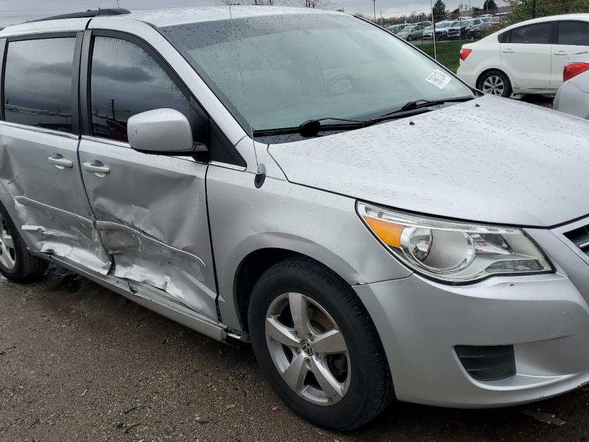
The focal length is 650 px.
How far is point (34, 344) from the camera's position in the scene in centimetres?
402

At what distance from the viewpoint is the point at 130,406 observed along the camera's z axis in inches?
126

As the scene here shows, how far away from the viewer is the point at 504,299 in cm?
217

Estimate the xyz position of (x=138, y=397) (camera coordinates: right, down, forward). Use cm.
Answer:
(-78, 88, 327)

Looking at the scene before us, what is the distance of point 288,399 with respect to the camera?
289 cm

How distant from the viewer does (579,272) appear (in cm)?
223

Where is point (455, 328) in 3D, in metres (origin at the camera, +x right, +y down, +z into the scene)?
(0.55, 0.37, 2.22)

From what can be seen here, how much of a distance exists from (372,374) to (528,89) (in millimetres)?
9504

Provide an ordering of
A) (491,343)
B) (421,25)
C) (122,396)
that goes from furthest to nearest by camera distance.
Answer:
1. (421,25)
2. (122,396)
3. (491,343)

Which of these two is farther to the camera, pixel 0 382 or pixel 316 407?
pixel 0 382

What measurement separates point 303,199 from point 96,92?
1.61 m

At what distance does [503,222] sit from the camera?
2217 millimetres

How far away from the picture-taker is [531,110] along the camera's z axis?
3.31 metres

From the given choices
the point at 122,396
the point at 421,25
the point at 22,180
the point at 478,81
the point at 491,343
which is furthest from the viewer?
the point at 421,25

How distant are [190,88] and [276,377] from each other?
1.36 m

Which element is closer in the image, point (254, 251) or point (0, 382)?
point (254, 251)

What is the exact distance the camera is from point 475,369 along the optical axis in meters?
2.29

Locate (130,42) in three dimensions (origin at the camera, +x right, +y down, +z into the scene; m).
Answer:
(-0.83, -0.90, 3.33)

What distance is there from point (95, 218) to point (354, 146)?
1.70 m

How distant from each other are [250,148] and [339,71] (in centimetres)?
84

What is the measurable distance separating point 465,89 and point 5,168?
301cm

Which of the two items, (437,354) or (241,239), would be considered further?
(241,239)

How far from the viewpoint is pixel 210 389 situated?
10.7 ft
